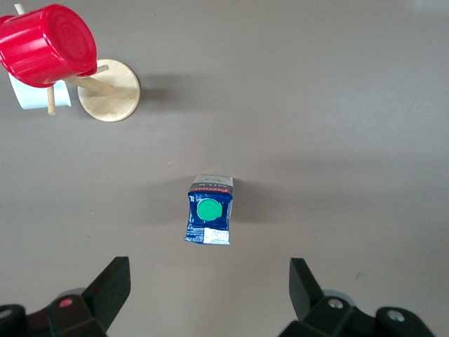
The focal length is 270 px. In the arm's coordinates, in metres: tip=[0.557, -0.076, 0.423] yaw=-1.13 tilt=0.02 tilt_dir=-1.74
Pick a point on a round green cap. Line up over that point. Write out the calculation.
Round green cap: at (209, 210)
Where the gripper would land: (217, 197)
Offset right in the image ≈ -0.013 m
Offset up in the image ≈ -0.017 m
Image right, in the arm's axes = (cos(yaw), sin(yaw)) = (cos(-1.13), sin(-1.13)) = (0.427, -0.904)
Image up, in the arm's axes = (-sin(yaw), cos(yaw)) = (0.904, 0.427)
Move = offset right × image right + offset up × image up = -0.013 × (0.427, -0.904) + (-0.017) × (0.904, 0.427) = (-0.021, 0.004) m
New position = tip + move = (0.557, -0.076) + (-0.021, 0.004) = (0.536, -0.072) m
Distance to move = √((-0.021)² + 0.004²) = 0.021 m
Lined up to begin with (within 0.02 m)? 0.021 ≥ 0.02, so no
